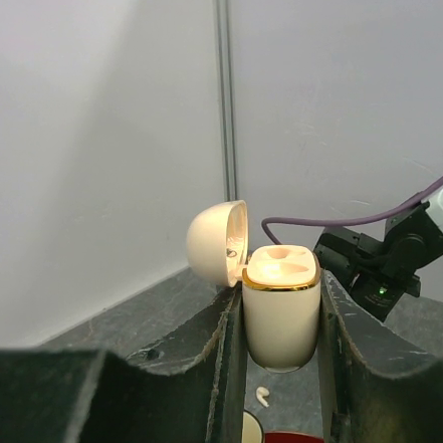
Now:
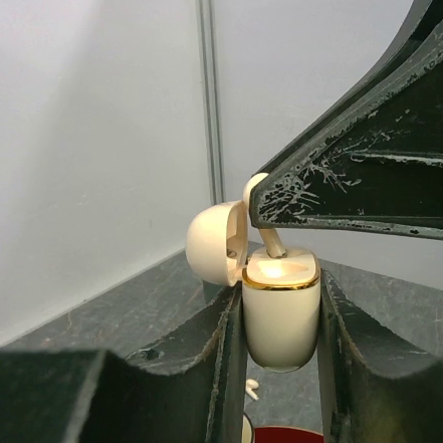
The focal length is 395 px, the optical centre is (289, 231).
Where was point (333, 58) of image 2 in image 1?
[344, 79]
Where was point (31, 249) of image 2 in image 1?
[57, 259]
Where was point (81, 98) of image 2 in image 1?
[107, 118]
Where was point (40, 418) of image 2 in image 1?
on the gripper
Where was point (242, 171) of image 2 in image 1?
[256, 188]
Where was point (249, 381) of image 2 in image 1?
[260, 388]
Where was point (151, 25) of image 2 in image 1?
[172, 49]
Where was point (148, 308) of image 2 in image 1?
[164, 317]
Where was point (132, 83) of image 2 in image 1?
[153, 104]
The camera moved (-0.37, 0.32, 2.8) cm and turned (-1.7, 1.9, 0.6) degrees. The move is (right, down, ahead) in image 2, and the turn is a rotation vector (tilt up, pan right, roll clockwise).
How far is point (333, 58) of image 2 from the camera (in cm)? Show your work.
Match in image 1: (344, 79)
Lens distortion: small
Corrected for the turn = (344, 79) rotated by (1.7, -1.9, -0.6) degrees = (330, 66)
Shift in y = 66 - 58 = 8 px, too small to triangulate
Depth by eye ≈ 77.6 cm
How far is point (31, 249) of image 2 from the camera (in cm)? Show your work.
Match in image 1: (57, 259)
Lens distortion: small
Corrected for the turn = (57, 259) rotated by (1.7, -1.9, -0.6) degrees = (40, 250)
Shift in x = 40 - 31 = 9 px, too small to triangulate
Depth by eye ≈ 66.1 cm
